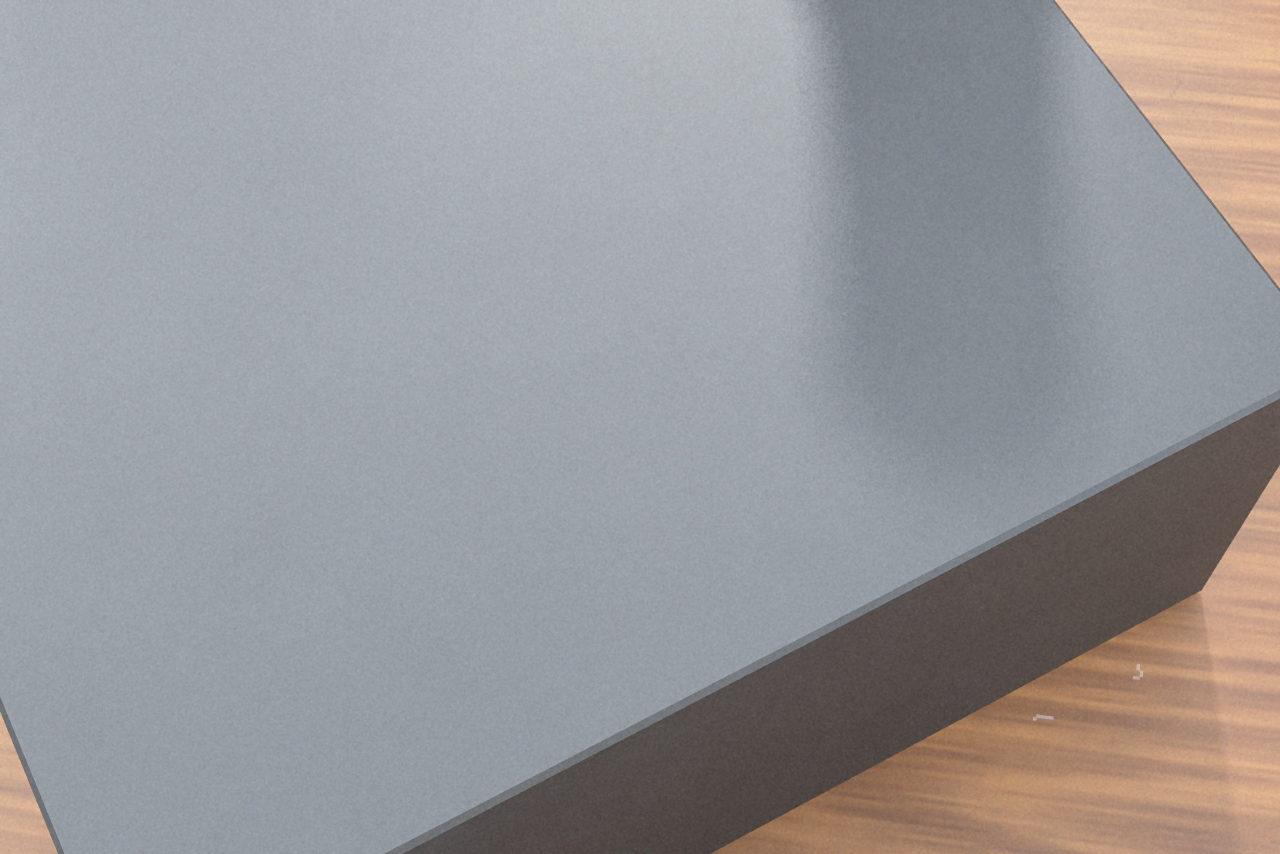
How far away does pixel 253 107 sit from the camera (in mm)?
282

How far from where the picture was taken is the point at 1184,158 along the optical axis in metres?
0.37

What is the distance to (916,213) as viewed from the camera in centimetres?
27.3

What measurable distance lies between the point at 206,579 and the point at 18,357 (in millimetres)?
42

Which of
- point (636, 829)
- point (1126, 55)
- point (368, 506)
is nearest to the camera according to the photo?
point (368, 506)

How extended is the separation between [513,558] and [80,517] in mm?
55

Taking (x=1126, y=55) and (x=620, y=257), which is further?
(x=1126, y=55)

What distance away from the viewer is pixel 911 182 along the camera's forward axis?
275 millimetres

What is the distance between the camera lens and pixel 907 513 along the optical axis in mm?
253

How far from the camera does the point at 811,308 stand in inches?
10.49

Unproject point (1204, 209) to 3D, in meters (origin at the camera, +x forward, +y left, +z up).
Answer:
(0.272, -0.076, 0.029)

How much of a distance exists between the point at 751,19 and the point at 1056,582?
90 mm

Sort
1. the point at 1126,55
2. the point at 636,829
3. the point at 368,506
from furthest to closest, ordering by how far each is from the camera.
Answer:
the point at 1126,55 > the point at 636,829 > the point at 368,506

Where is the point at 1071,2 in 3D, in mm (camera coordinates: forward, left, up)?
(387, -82, 81)

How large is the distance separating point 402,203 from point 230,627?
0.06 metres

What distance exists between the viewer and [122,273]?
0.889 ft

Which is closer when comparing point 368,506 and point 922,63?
point 368,506

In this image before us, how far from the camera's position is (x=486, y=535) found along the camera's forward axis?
25.3 centimetres

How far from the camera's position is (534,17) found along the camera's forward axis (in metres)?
0.29

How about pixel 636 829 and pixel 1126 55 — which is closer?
pixel 636 829

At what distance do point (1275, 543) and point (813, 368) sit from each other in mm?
115

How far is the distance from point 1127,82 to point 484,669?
196mm

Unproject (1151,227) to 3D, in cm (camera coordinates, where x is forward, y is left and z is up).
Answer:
(27.1, -6.8, 2.7)
